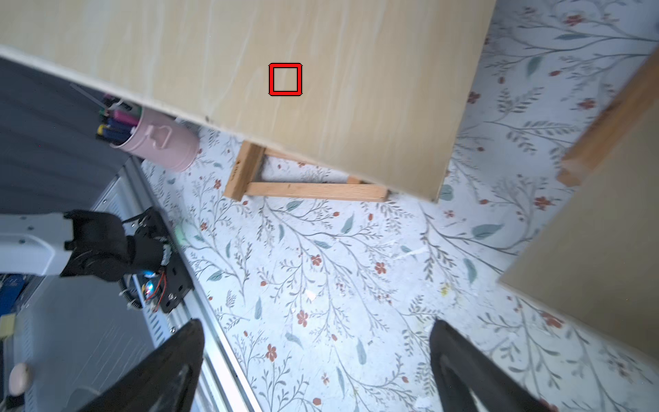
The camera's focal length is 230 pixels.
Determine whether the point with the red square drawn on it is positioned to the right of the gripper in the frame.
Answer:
no
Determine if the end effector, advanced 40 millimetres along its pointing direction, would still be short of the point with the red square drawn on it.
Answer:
yes
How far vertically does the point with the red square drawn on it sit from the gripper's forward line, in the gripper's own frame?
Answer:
88 millimetres up
